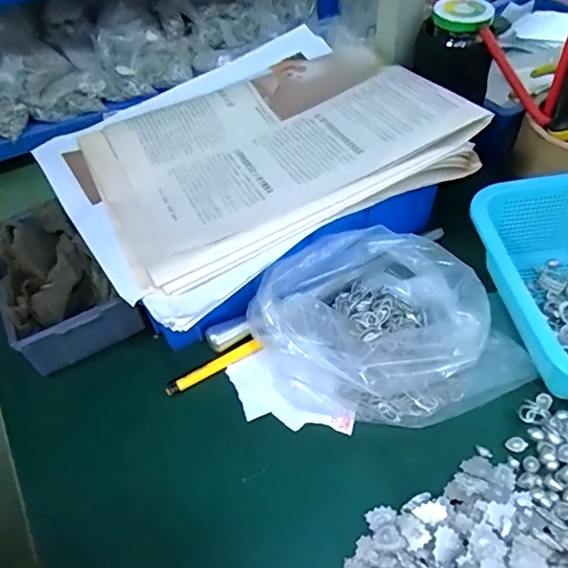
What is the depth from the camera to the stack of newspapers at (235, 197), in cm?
41.8
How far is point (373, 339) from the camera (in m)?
0.351
